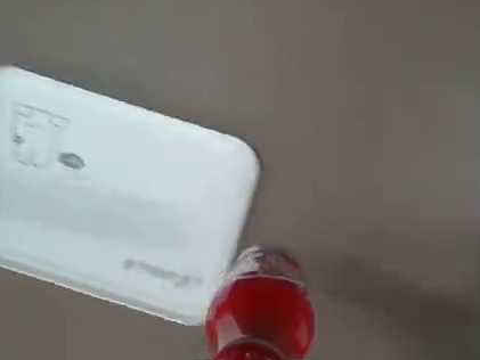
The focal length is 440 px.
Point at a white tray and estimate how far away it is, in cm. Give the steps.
Pixel: (110, 199)
Endpoints: (71, 287), (128, 105)
Span in pixels = sqrt((128 - 71)^2 + (287 - 105)^2) = 191 px
Physical span ≈ 22.3 cm
Distance = focal length * physical span / span in pixels = 440 * 22.3 / 191 = 51.4 cm
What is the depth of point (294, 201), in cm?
49.4
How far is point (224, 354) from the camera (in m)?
0.14
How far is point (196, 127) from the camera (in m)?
0.48
